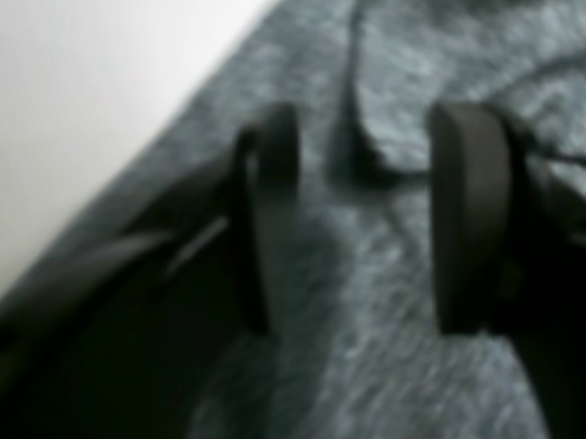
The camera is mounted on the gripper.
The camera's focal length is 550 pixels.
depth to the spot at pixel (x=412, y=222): 14.7 centimeters.
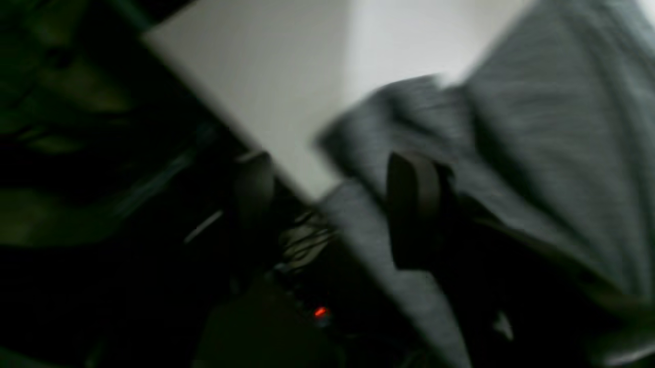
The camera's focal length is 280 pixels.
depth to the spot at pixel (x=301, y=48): 20.4 centimeters.
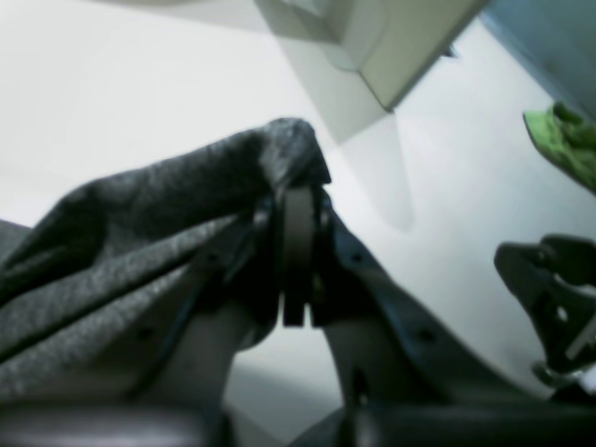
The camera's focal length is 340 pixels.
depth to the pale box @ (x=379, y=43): 55.0 centimeters.
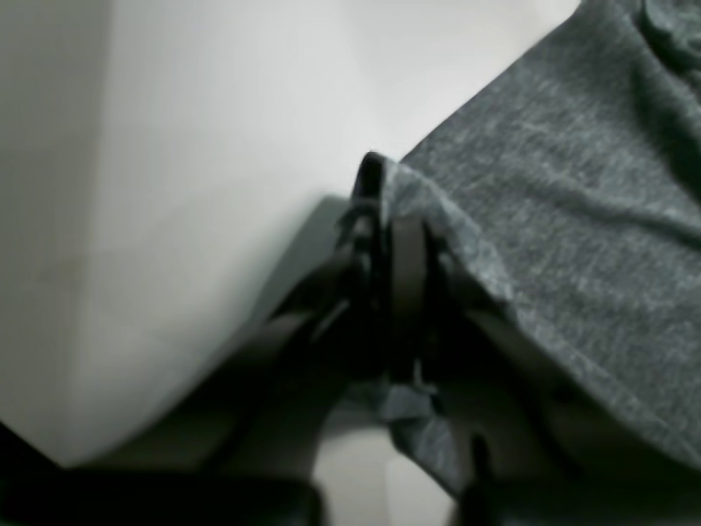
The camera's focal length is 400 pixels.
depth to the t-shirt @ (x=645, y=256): 18.8 centimeters.
